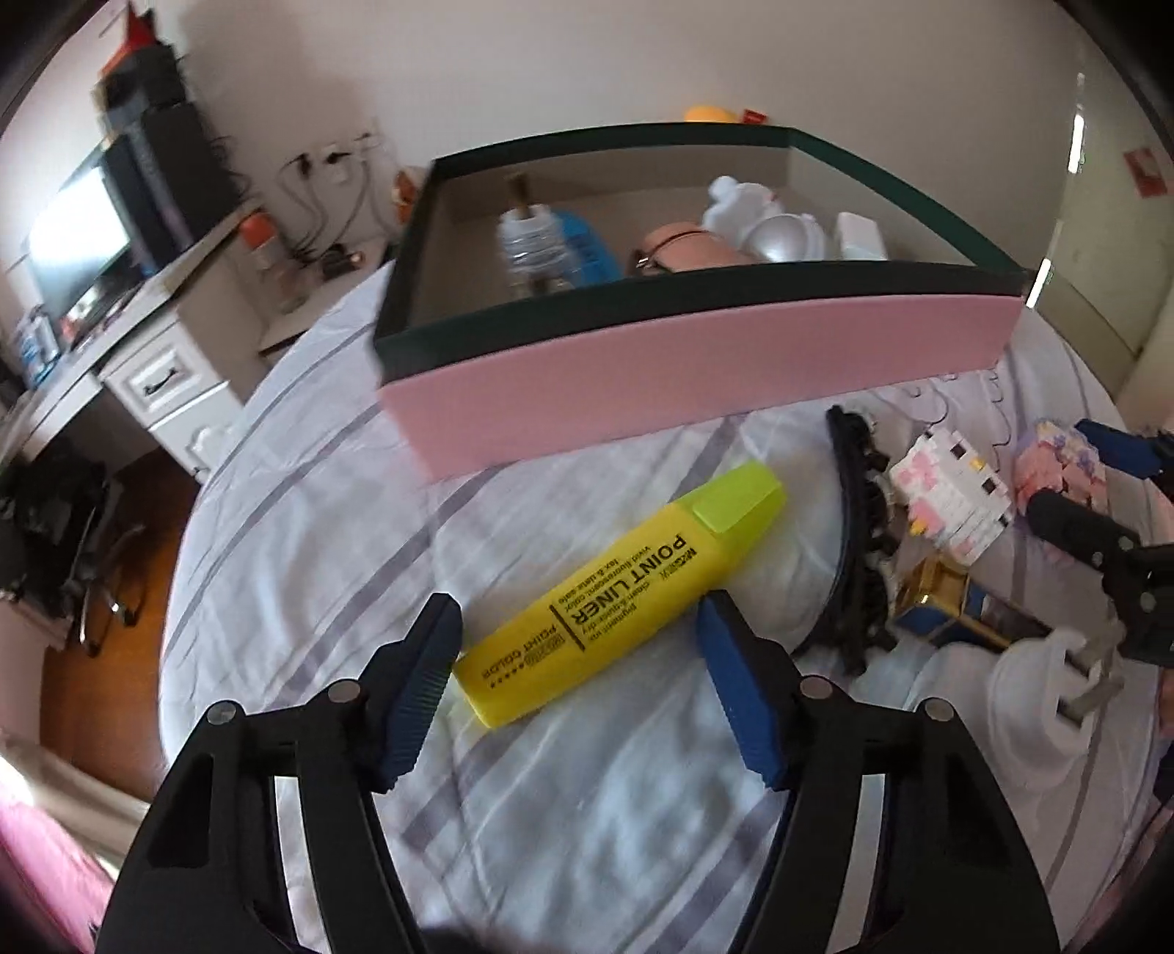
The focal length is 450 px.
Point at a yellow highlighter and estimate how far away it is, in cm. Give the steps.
Position in the image: (613, 604)
Endpoints: (598, 558), (654, 633)
Apparent size = sqrt((654 - 598)^2 + (633 - 558)^2) = 94 px
Physical size ≈ 2.3 cm
Distance = focal length * physical size / apparent size = 450 * 2.3 / 94 = 11.0 cm
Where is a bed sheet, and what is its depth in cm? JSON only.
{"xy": [609, 820], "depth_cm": 8.5}
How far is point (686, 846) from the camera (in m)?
0.078
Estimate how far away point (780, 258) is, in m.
0.147
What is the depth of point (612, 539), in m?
0.129
